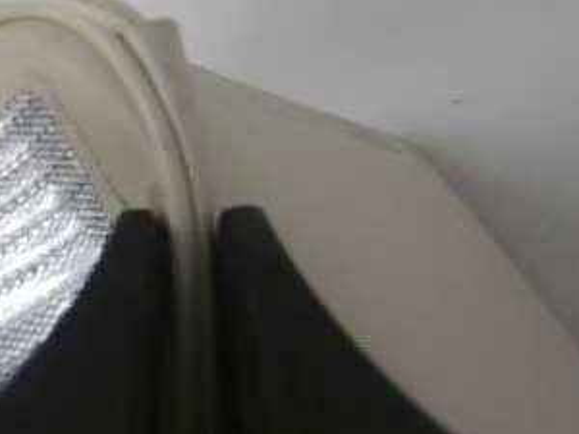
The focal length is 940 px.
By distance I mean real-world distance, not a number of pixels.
Kindly provide the distance between the spot at pixel x=257, y=402 and the spot at pixel x=332, y=68. A rough figure will do. Tell me briefly.
Around 20 centimeters.
Work out how far the spot at pixel x=332, y=68 is from the camera's viewpoint. A rough figure will do. Tell me briefly.
Close to 27 centimeters.
Of the spot at pixel x=574, y=271 and the spot at pixel x=151, y=271, which lies nearer to the camera? Tell me briefly.
The spot at pixel x=151, y=271 is nearer the lens.
Tell me if the spot at pixel x=26, y=400 is farther away than the spot at pixel x=491, y=143.
No.
